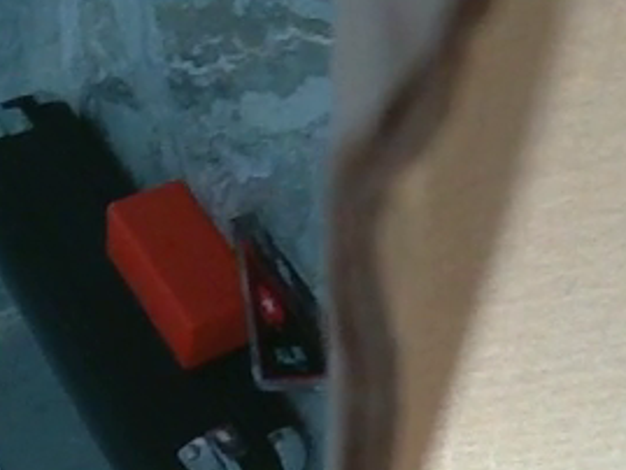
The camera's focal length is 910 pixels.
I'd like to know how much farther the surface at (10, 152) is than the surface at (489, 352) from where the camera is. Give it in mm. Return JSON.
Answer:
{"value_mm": 250}
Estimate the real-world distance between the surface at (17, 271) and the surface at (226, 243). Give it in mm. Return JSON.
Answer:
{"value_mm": 82}
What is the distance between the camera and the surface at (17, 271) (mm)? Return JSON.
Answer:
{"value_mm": 344}
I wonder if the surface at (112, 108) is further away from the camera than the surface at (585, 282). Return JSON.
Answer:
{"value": true}
